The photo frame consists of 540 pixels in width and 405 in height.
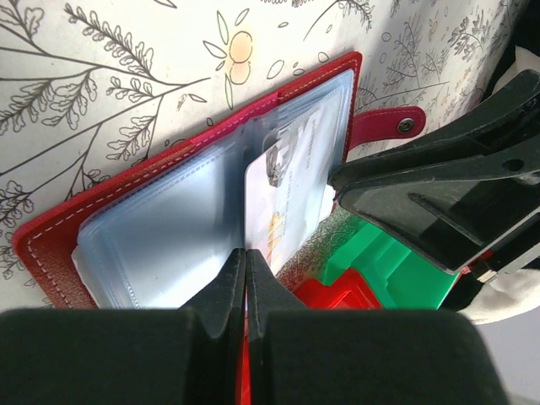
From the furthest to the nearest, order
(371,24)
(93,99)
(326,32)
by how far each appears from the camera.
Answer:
(371,24) → (326,32) → (93,99)

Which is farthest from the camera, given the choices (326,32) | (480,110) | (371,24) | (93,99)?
(480,110)

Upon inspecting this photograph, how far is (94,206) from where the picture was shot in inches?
3.91

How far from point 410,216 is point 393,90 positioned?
0.085 m

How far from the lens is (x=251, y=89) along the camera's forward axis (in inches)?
5.21

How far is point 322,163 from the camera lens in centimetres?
18.3

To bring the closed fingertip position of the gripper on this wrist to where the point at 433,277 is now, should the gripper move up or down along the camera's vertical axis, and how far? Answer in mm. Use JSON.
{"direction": "down", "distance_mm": 52}

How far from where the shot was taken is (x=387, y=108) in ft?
0.713

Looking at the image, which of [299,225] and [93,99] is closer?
[93,99]

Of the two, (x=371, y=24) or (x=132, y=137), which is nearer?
(x=132, y=137)

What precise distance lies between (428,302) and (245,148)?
0.319 meters

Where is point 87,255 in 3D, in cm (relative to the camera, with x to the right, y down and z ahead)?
(-5.0, 1.4, 9.7)

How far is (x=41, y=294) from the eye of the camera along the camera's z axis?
4.11 inches

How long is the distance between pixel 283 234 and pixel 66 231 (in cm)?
10.7

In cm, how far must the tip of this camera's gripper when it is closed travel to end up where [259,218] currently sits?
1.5

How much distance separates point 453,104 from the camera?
1.163 feet

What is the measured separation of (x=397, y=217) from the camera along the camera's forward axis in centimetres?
19.5

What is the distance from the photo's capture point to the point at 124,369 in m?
0.030

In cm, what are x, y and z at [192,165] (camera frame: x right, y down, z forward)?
(-2.5, -1.2, 11.9)

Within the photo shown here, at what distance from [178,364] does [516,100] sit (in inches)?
8.70

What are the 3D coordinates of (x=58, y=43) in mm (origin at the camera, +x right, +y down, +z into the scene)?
(-47, -35, 78)

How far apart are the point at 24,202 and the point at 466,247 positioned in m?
0.200

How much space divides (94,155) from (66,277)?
0.037m

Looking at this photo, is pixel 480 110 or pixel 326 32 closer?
pixel 326 32

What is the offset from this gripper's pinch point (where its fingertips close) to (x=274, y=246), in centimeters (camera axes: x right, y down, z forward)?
(1.1, 0.2, 3.2)

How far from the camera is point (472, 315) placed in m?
0.549

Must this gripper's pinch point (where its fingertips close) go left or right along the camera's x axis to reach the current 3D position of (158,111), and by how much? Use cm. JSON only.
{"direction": "left", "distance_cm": 2.4}
